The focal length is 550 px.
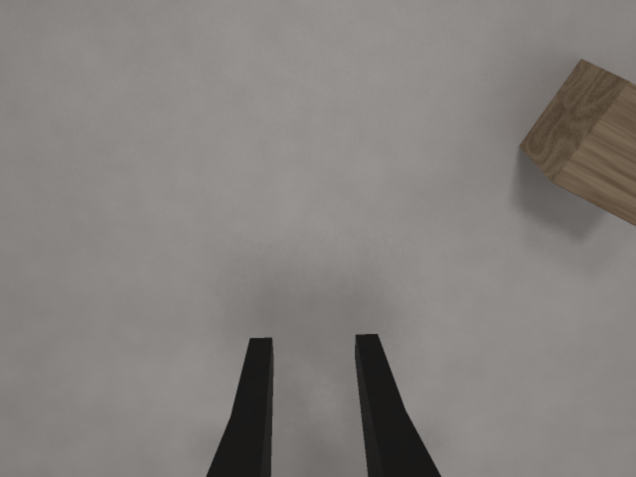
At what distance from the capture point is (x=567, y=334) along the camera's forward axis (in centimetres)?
20.9

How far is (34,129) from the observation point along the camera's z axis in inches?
6.89

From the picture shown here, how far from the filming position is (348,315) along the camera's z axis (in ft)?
0.680

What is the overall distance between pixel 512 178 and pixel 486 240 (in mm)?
24

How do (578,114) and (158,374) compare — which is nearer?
(578,114)

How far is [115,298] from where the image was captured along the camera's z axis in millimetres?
206

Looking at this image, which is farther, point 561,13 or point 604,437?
point 604,437

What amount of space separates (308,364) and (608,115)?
13.7 cm

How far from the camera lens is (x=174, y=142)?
176mm

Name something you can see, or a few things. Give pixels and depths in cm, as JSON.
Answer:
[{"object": "cube", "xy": [590, 139], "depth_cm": 14.2}]

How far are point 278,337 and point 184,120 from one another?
0.089m

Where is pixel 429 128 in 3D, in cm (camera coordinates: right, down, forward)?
(3.5, -3.4, 17.2)

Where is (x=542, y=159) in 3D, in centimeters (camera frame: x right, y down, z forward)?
(6.4, -2.3, 15.8)

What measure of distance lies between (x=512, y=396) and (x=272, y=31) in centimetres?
16.8

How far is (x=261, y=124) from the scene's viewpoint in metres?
0.173

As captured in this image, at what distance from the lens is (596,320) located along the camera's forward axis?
0.206 metres

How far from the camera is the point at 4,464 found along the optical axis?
25.1 cm

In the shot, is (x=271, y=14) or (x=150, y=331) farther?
(x=150, y=331)
